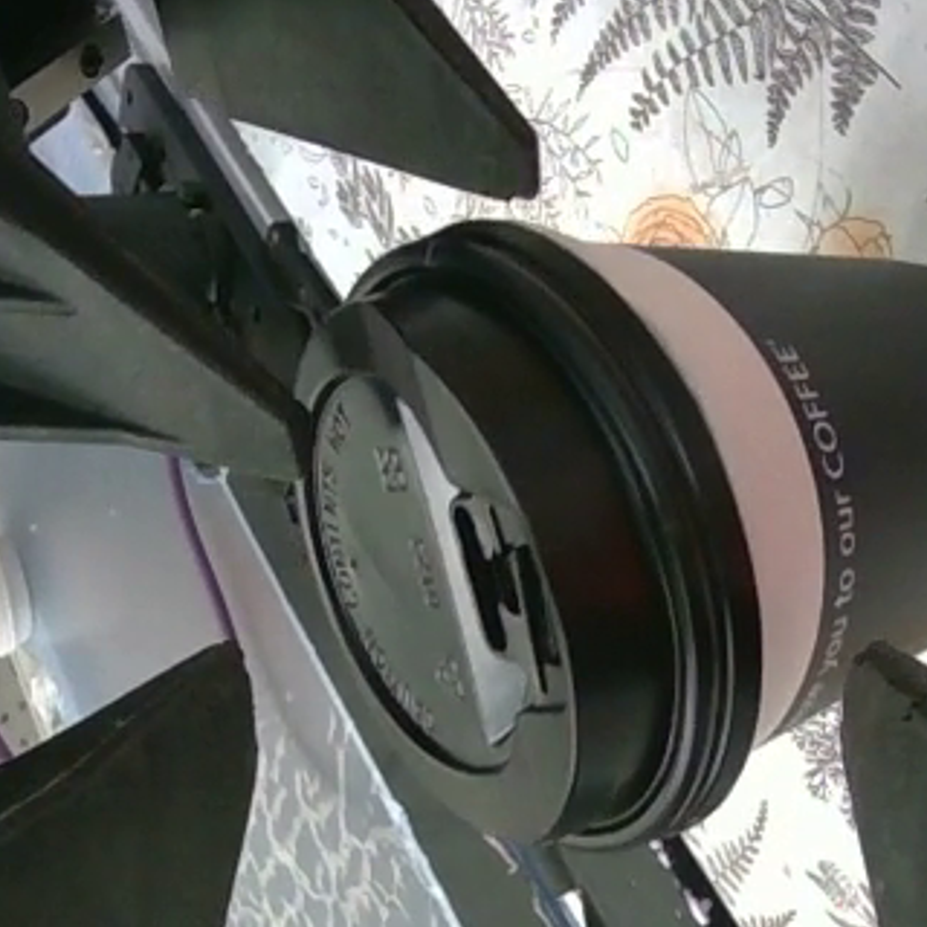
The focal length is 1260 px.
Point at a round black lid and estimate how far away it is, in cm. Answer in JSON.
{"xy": [537, 630], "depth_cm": 14.9}
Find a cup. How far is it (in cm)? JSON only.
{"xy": [690, 470], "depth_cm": 14.6}
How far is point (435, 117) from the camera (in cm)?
20.6
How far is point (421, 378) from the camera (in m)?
0.15
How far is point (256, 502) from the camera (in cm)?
51.8
